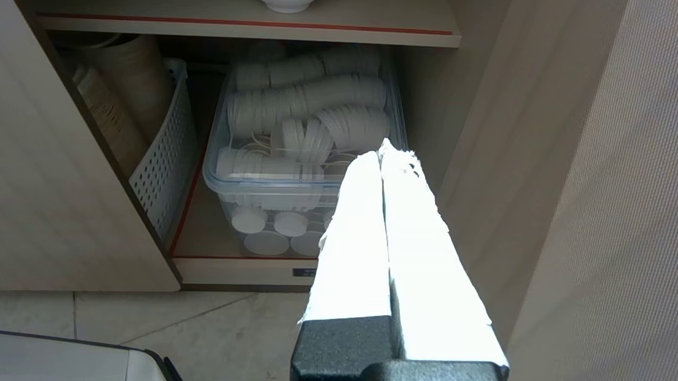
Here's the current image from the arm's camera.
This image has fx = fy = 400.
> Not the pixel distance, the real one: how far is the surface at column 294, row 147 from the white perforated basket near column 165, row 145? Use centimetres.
23.6 cm
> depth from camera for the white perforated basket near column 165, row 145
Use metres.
0.683 m
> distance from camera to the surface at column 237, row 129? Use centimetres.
66.1 cm
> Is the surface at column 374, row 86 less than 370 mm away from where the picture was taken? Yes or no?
no
